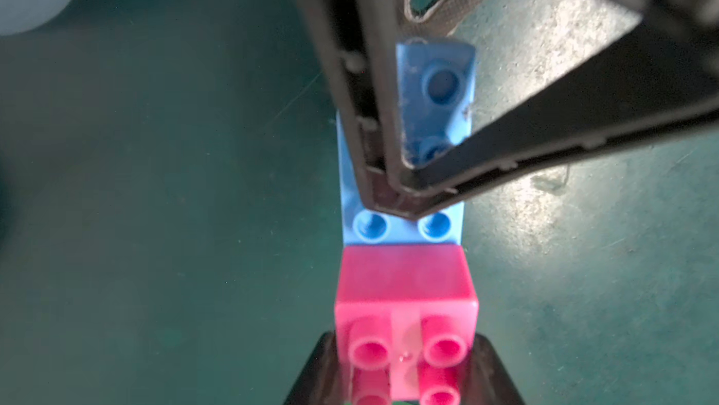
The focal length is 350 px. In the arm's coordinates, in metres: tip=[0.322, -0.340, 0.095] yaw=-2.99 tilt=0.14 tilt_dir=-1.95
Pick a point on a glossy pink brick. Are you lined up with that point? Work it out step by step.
Glossy pink brick: pixel (406, 288)
Spot straight below the gripper: (407, 356)
Gap right in the picture ~ 0.000 m
Gap up in the picture ~ 0.028 m
Picture right, in the arm's axes = (cos(yaw), sin(yaw)) = (cos(-2.99), sin(-2.99)) = (-0.989, -0.151)
Picture up, in the arm's axes = (-sin(yaw), cos(yaw)) = (0.151, -0.989)
Move = gap right * picture right + gap up * picture up = 0.000 * (-0.989, -0.151) + 0.028 * (0.151, -0.989) = (0.004, -0.028) m
Target = tip + move = (0.322, -0.340) + (0.004, -0.028) = (0.326, -0.368) m
Distance to move = sqrt(0.004**2 + (-0.028)**2) = 0.028 m
Lined up (within 0.02 m)? 0.028 >= 0.02, so no
